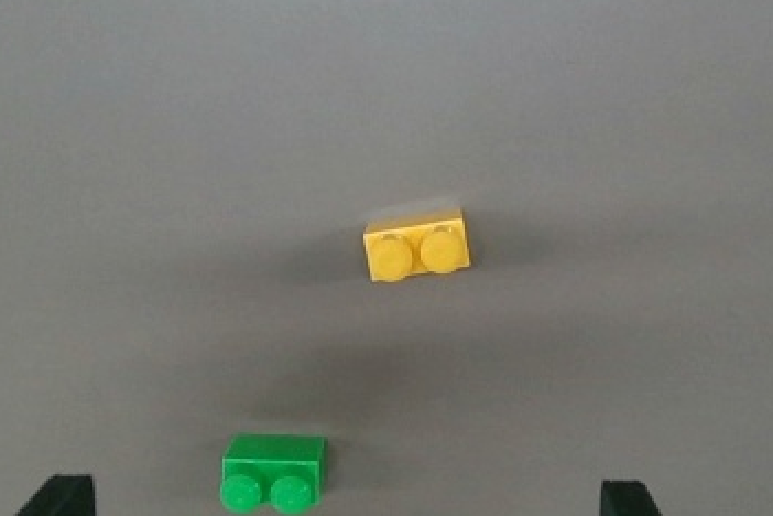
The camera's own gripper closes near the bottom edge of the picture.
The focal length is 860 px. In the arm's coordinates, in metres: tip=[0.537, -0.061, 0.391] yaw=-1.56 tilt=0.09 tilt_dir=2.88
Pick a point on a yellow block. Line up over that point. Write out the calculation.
Yellow block: at (426, 243)
Going straight down, the gripper lands at: (404, 166)
Offset right in the image: about 0.013 m
Offset up in the image: about -0.039 m
Image right, in the arm's axes = (cos(yaw), sin(yaw)) = (cos(-1.56), sin(-1.56)) = (0.011, -1.000)
Image up, in the arm's axes = (-sin(yaw), cos(yaw)) = (1.000, 0.011)
Move = offset right * image right + offset up * image up = 0.013 * (0.011, -1.000) + (-0.039) * (1.000, 0.011) = (-0.039, -0.013) m
Target = tip + move = (0.537, -0.061) + (-0.039, -0.013) = (0.498, -0.074) m
Distance to move = sqrt((-0.039)^2 + (-0.013)^2) = 0.041 m
Lined up already (within 0.02 m)? 0.041 >= 0.02, so no
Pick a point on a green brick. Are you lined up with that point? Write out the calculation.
Green brick: at (269, 468)
Going straight down, the gripper lands at: (404, 166)
Offset right in the image: about -0.090 m
Offset up in the image: about -0.188 m
Image right, in the arm's axes = (cos(yaw), sin(yaw)) = (cos(-1.56), sin(-1.56)) = (0.011, -1.000)
Image up, in the arm's axes = (-sin(yaw), cos(yaw)) = (1.000, 0.011)
Move = offset right * image right + offset up * image up = -0.090 * (0.011, -1.000) + (-0.188) * (1.000, 0.011) = (-0.189, 0.088) m
Target = tip + move = (0.537, -0.061) + (-0.189, 0.088) = (0.348, 0.027) m
Distance to move = sqrt((-0.189)^2 + 0.088^2) = 0.208 m
Lined up (within 0.02 m)? 0.208 >= 0.02, so no
